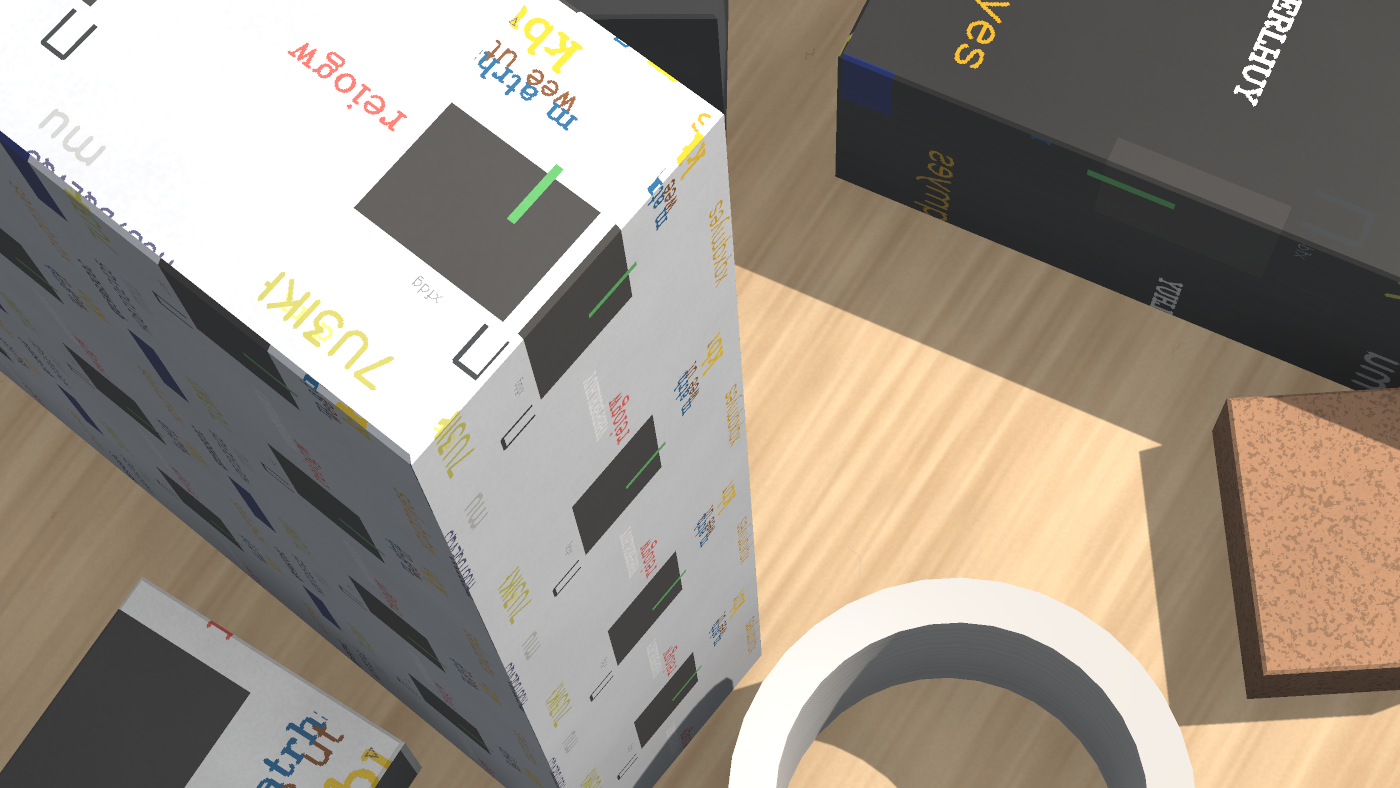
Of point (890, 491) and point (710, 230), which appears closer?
point (710, 230)

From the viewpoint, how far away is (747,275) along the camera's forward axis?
61.0cm

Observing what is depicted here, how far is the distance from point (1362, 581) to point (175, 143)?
32.3cm

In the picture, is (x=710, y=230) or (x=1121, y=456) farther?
(x=1121, y=456)

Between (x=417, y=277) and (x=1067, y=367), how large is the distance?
1.020 feet

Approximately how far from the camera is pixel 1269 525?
0.56 meters

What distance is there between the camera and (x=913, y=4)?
562 millimetres

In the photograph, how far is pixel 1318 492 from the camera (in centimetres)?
56.1

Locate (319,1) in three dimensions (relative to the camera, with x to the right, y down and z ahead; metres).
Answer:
(-0.049, -0.051, 0.327)

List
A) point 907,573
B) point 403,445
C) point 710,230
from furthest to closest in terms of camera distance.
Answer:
1. point 907,573
2. point 710,230
3. point 403,445

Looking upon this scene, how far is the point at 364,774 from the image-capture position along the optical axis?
544 millimetres

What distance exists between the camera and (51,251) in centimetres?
37.4

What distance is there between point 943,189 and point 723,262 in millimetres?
244

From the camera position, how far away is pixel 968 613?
20.84 inches

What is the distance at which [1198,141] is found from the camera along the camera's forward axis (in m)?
0.55

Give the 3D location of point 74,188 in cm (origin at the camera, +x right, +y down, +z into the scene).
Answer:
(-7.9, -2.6, 31.9)

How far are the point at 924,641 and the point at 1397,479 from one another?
11.4 centimetres

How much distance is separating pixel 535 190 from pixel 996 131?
258 millimetres

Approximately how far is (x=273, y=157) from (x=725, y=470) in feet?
0.46

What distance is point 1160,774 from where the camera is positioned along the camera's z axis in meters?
0.52

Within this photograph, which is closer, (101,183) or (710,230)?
(101,183)

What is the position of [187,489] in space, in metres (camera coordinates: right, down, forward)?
(-0.106, 0.020, 0.523)

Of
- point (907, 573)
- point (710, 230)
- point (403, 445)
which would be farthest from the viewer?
point (907, 573)
